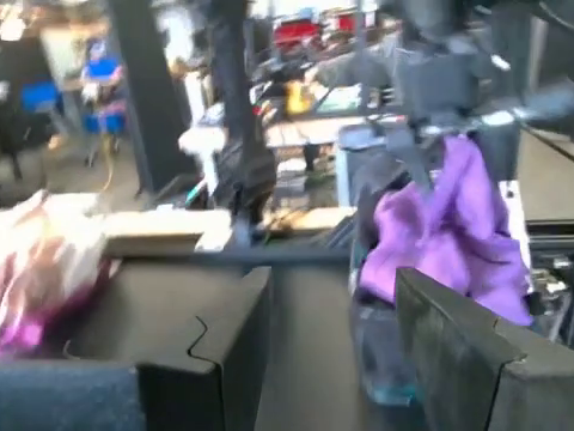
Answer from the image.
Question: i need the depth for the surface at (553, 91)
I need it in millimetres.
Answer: 270 millimetres

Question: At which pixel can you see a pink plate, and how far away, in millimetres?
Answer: Not in this picture

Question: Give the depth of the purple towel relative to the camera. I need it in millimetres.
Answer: 301 millimetres

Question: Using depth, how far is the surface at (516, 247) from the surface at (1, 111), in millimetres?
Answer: 4977 millimetres

